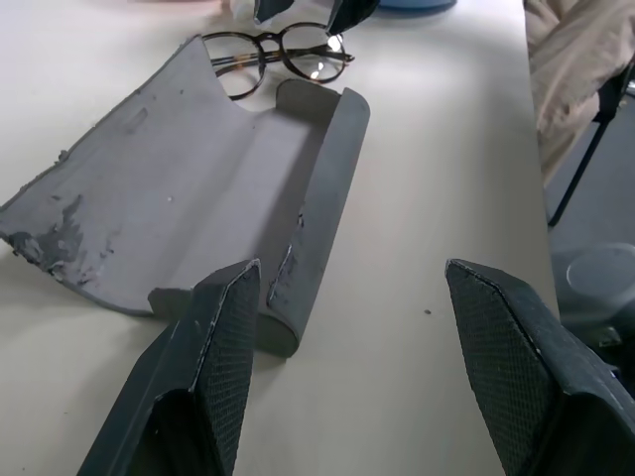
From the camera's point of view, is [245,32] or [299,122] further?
[245,32]

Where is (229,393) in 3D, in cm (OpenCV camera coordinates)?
(-1.6, 2.9, 7.3)

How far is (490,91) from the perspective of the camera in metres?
0.287

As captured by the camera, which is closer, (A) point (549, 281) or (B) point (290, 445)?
(B) point (290, 445)

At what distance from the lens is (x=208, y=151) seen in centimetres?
22.2

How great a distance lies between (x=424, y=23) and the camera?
35.6cm

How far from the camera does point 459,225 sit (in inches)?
7.85

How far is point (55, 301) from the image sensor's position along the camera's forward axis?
0.511ft

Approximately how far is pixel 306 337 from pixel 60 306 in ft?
0.326

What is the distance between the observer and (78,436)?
12.7 cm

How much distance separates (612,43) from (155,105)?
3.417ft

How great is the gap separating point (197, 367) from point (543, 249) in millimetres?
188

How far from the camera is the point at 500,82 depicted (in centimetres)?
29.7

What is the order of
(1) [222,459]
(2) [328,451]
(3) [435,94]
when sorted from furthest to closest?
(3) [435,94]
(2) [328,451]
(1) [222,459]

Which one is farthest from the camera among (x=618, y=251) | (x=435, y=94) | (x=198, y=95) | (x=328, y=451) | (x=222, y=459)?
(x=618, y=251)

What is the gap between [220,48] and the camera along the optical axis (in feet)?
0.980

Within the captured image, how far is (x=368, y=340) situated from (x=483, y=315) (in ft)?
0.257

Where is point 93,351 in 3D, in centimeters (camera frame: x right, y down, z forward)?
(-8.4, 4.2, 14.5)

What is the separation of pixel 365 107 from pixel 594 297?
29.9cm

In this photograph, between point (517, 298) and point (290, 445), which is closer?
point (517, 298)

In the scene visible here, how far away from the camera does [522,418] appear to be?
0.215 ft

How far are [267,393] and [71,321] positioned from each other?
83 mm

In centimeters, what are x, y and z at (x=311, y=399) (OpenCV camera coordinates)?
(-0.2, 5.7, 13.9)
